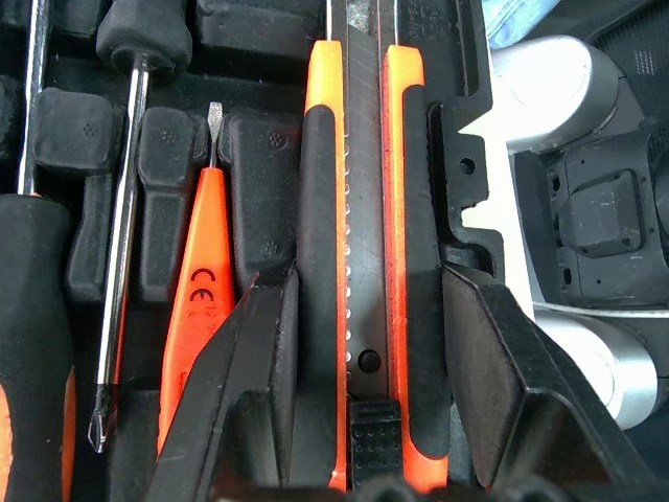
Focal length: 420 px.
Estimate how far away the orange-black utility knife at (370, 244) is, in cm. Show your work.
Real span: about 3.6 cm
Edges: (298, 243), (437, 246)
Span in the image = sqrt((437 - 298)^2 + (246 - 243)^2) = 139 px
Depth = focal length * real span / span in the image = 420 * 3.6 / 139 = 10.9 cm
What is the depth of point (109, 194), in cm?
10.0
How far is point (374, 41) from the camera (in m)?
0.118
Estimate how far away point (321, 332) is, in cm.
9.7
